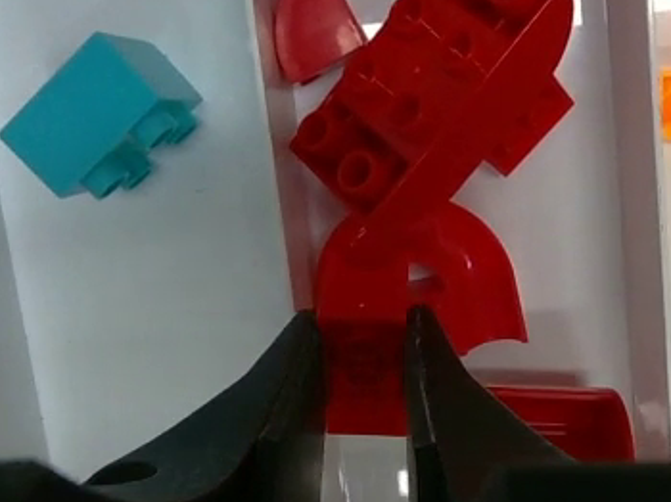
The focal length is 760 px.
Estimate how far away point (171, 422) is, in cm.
20.3
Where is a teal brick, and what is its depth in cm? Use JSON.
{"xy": [115, 104], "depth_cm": 15.7}
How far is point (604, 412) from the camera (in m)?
0.168
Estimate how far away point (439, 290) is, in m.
0.172
